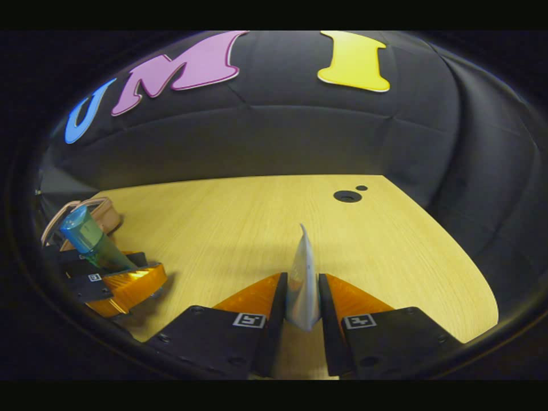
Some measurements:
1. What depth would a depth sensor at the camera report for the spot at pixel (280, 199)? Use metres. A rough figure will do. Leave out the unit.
0.33
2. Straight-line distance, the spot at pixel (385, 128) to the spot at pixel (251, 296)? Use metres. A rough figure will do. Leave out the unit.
0.44
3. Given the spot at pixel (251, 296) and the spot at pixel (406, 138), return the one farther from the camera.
spot at pixel (406, 138)
